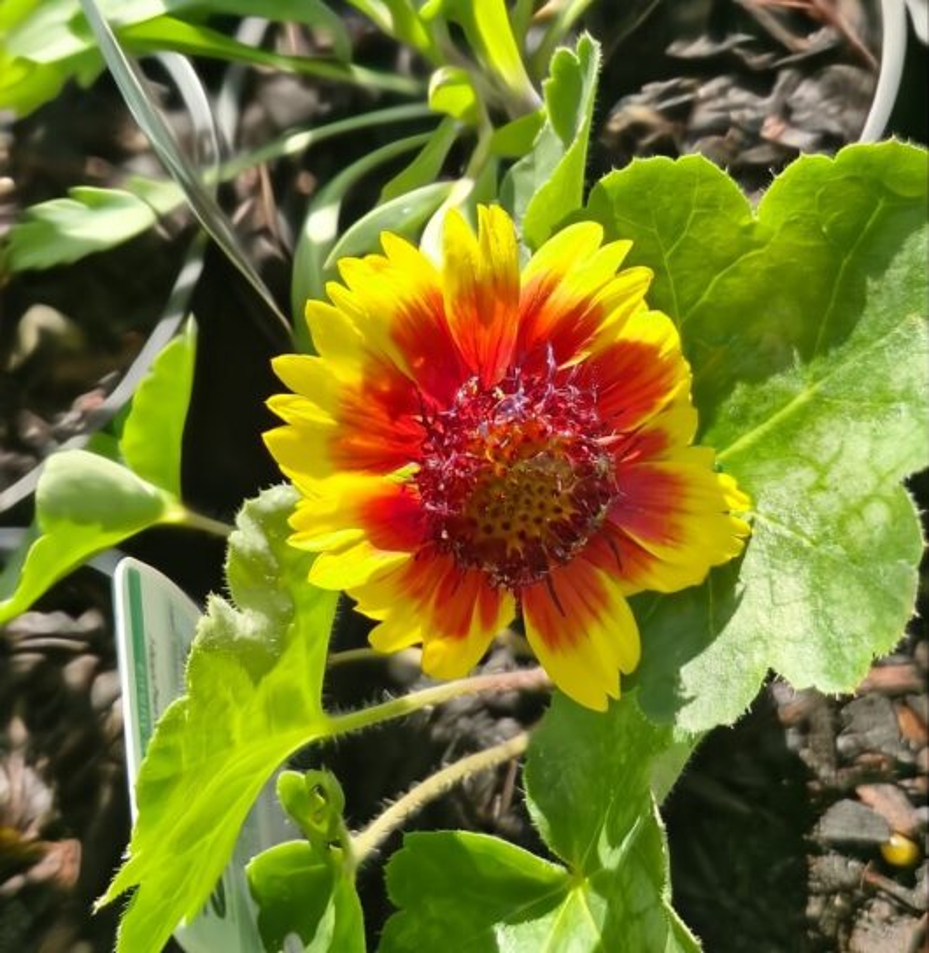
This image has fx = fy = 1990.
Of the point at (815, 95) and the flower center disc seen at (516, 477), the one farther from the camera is the point at (815, 95).
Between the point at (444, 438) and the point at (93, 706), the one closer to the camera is the point at (444, 438).
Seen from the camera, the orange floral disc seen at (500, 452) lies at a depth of 273 mm.
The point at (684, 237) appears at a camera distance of 285 mm.
